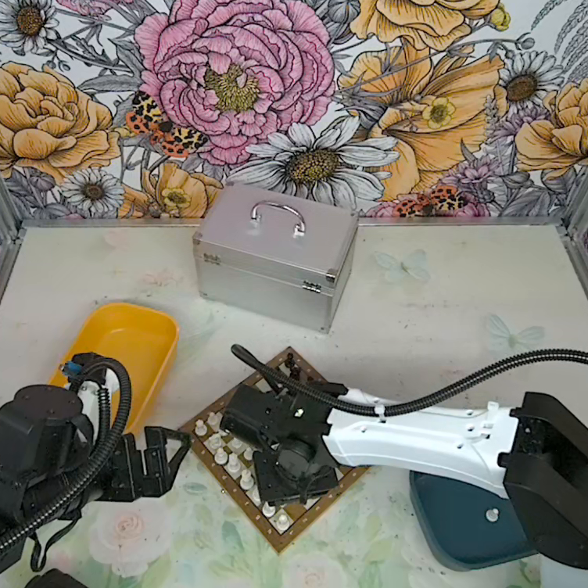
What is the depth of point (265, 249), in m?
0.99
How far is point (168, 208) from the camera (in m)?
1.27
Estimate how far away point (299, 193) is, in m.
1.24
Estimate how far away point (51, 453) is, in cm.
49.3
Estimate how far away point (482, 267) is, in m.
1.19
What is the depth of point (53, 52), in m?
1.00
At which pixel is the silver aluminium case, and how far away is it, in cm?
(254, 249), 99.3 cm
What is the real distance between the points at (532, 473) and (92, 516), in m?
0.64
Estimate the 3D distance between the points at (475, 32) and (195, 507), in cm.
87.2
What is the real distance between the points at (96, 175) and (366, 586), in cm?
88.3
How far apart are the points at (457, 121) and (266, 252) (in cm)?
45.8
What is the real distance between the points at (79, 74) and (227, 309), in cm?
48.6
